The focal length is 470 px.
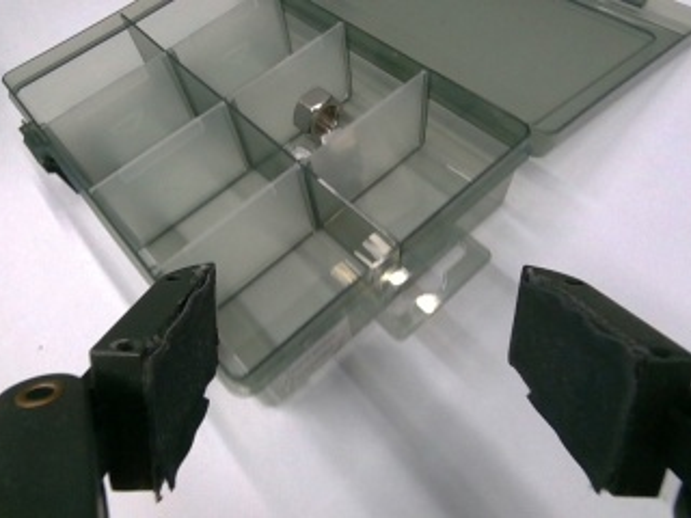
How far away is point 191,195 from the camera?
204 mm

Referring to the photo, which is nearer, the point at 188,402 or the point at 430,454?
the point at 188,402

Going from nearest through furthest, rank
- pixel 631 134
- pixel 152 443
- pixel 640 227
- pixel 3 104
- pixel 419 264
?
pixel 152 443, pixel 419 264, pixel 640 227, pixel 631 134, pixel 3 104

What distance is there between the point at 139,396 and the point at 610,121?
220mm

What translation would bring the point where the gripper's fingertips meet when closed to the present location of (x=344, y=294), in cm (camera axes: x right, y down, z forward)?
(-0.3, 0.4, 2.5)

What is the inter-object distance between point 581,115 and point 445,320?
0.114 meters

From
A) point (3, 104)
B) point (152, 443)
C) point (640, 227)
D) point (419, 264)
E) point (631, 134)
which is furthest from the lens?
point (3, 104)

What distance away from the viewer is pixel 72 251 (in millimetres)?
210

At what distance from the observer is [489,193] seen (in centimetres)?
16.1

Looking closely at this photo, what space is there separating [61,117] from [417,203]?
15.4cm

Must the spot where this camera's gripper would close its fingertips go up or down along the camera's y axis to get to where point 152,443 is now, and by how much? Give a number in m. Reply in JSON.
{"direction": "down", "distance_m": 0.020}

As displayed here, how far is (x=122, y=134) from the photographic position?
0.214 metres

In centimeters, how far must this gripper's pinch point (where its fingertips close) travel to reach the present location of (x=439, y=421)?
7.1

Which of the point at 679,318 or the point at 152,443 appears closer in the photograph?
the point at 152,443

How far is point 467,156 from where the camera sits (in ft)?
0.646

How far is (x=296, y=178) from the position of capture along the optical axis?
0.552ft

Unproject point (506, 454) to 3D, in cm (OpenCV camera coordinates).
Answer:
(5.0, 6.2, 15.0)

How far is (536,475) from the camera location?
147 mm

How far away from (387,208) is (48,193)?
6.77 inches

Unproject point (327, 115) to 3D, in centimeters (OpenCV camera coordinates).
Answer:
(-0.9, -6.7, 22.0)

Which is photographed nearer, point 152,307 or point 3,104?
point 152,307

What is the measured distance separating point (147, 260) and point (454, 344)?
10.9 centimetres

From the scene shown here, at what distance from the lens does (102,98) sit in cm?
19.7

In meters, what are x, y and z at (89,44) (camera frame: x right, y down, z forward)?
(-0.127, -0.107, 0.224)

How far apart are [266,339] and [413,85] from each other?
113 millimetres

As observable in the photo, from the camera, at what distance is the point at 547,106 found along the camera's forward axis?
0.722 feet

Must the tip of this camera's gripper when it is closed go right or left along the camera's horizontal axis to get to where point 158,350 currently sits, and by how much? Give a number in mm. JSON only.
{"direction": "left", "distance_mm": 30}
